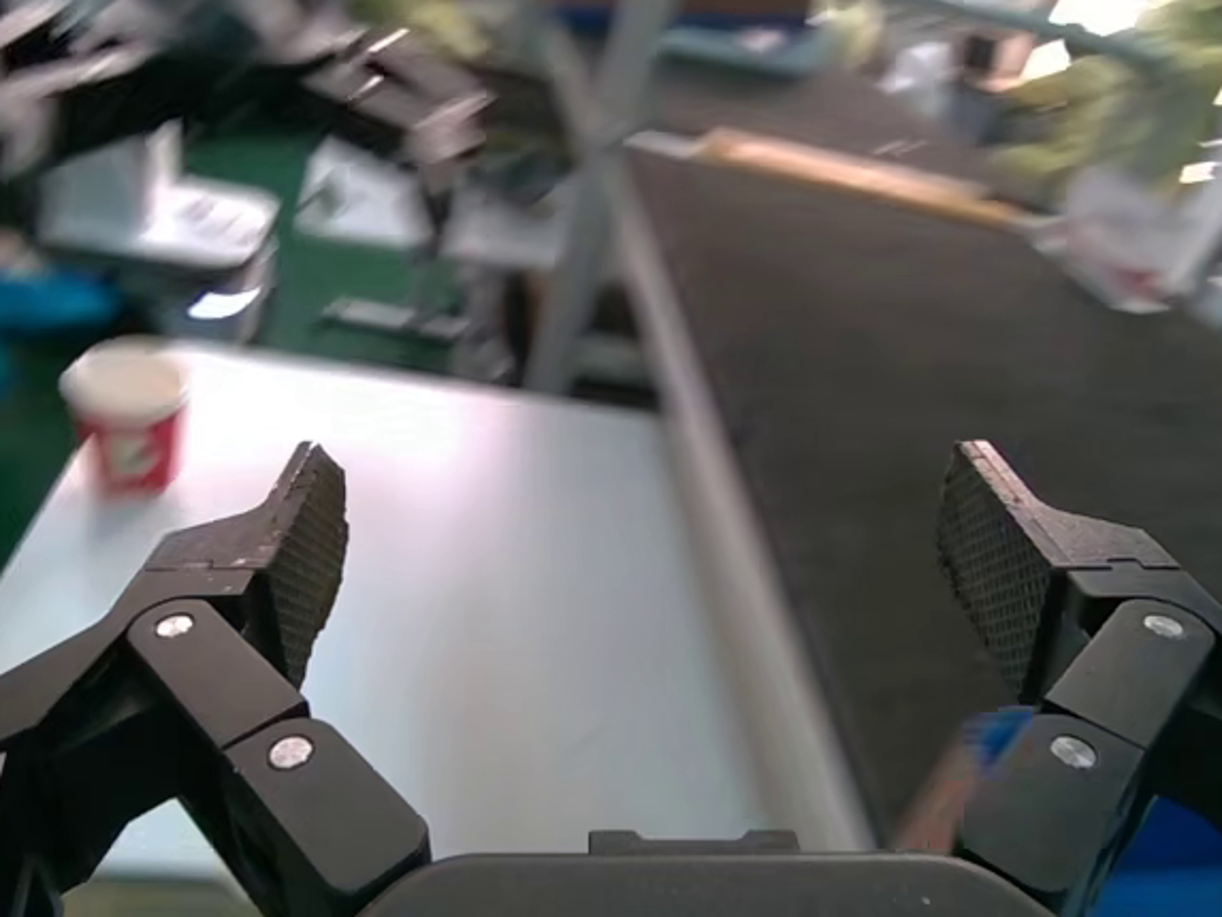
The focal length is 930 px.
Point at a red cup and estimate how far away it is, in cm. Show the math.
Pixel: (126, 416)
Edge pixels: (106, 341), (162, 489)
Apparent span = √((162 - 106)² + (489 - 341)²) = 158 px
True span ≈ 14.0 cm
Distance = focal length · true span / apparent span = 930 · 14.0 / 158 = 82.4 cm
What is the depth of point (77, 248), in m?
2.440
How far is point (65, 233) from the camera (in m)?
2.451
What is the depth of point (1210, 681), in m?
0.097
